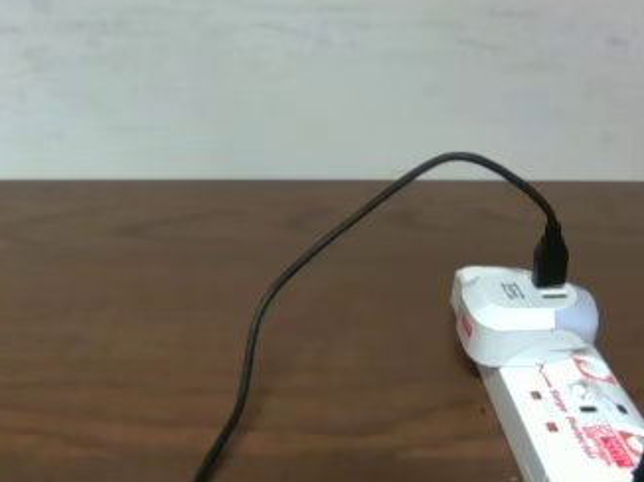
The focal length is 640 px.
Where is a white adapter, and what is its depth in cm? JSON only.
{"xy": [575, 425], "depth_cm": 30.1}
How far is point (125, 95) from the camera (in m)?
0.573
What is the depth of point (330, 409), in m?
0.345
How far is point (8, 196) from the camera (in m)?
0.578
